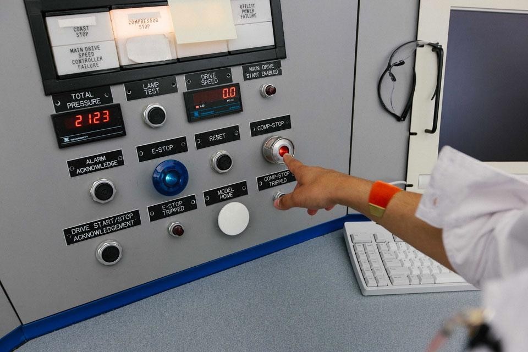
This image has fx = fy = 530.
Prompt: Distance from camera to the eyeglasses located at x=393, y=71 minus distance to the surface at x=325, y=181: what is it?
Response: 17.7 centimeters

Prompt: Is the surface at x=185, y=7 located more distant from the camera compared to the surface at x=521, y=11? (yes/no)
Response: no

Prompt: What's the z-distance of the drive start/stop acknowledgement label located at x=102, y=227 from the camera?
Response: 73.0 centimeters

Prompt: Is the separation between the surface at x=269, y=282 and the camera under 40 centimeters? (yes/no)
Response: no

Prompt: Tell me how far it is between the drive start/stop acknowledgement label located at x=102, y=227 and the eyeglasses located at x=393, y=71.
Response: 52.4 centimeters

